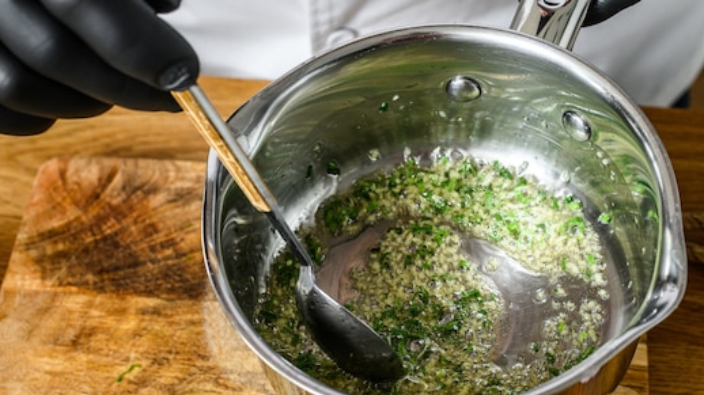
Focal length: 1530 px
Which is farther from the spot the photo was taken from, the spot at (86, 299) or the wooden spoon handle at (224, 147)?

the spot at (86, 299)

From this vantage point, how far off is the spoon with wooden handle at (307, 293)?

roughly 0.567 m

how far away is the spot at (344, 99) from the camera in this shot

roughly 0.585 m

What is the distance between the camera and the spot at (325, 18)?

roughly 0.647 m

